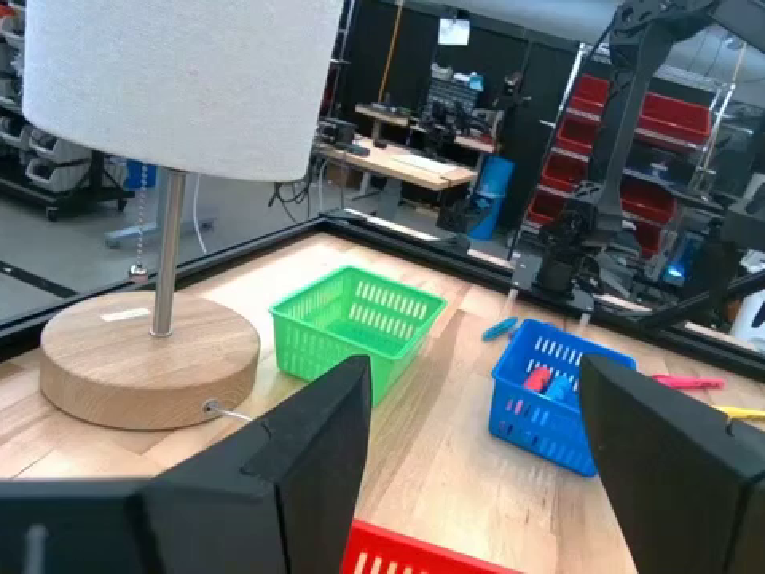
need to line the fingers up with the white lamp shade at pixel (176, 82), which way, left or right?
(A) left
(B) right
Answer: A
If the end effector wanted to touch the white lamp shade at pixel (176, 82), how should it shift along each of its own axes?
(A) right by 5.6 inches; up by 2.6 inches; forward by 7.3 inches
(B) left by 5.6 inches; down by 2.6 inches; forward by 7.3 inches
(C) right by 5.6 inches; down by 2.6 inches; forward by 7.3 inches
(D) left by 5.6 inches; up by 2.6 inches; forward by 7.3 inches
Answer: D
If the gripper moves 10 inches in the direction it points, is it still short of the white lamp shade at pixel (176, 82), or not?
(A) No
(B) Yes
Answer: A
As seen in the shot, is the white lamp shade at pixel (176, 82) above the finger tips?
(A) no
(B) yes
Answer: B
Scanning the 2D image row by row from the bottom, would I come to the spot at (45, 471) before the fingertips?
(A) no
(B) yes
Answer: B
